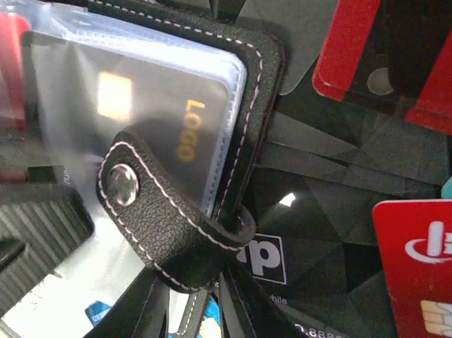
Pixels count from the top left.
How far ahead along the tool axis is the black VIP card @ (101, 92) from the TCP?
A) 33 millimetres
B) 18 millimetres
Answer: B
Left or right: where is the red VIP card @ (440, 236) relative to the jaws?
A) left
B) right
Answer: B
hmm, the black VIP card @ (101, 92)... left of my hand or right?
A) right
B) left
Answer: B
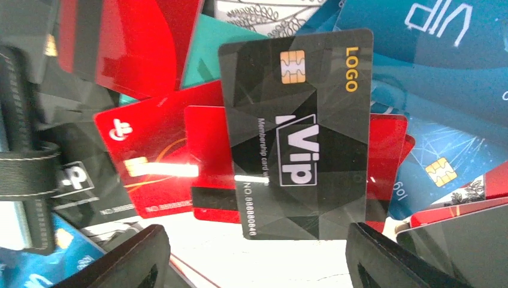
How far ahead along the tool axis is the card holder @ (29, 161) from the TCP? Measure in millimeters.
Answer: 17 millimetres
Left or right: where is the red VIP card @ (142, 127) relative to the jaws?
A) left
B) right
Answer: A
hmm, the card holder @ (29, 161)... left of my hand or right?
A) left
B) right
Answer: A
